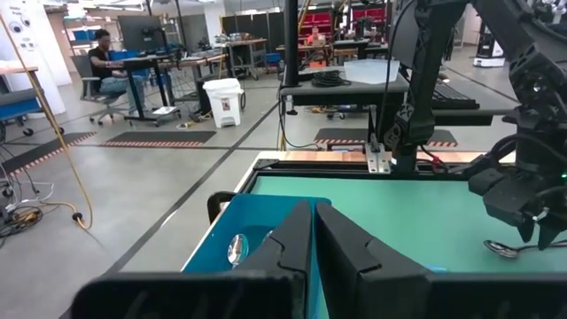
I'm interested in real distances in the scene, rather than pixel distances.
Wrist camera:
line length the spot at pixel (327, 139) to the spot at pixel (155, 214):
190 cm
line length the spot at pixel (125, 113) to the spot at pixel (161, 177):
259 cm
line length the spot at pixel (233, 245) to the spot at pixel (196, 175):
231 cm
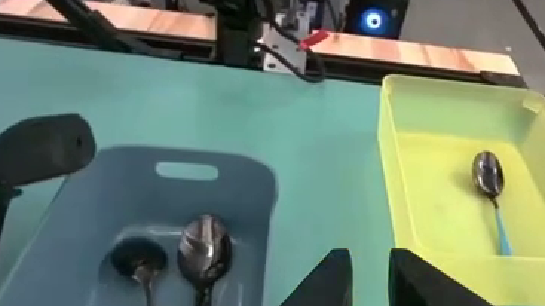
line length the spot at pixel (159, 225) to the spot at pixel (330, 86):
31 cm
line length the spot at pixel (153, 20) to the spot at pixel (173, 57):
14 cm
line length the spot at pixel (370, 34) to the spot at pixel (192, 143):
167 cm
